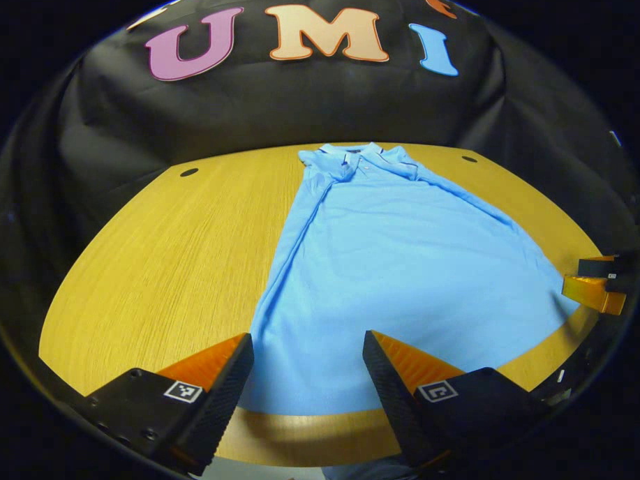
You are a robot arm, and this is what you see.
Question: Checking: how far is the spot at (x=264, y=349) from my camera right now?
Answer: 15.3 centimeters

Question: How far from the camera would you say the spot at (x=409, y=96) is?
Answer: 50.3 centimeters

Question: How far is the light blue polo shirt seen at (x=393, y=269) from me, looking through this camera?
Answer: 21.3 centimeters

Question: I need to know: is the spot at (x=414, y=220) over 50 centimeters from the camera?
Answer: nope

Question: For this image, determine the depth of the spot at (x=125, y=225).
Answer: 31.3 centimeters

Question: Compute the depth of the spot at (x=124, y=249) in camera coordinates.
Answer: 25.6 centimeters

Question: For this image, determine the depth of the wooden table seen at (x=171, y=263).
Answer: 23.1 centimeters

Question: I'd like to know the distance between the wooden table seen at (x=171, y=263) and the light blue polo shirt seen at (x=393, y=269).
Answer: 25.9 centimeters

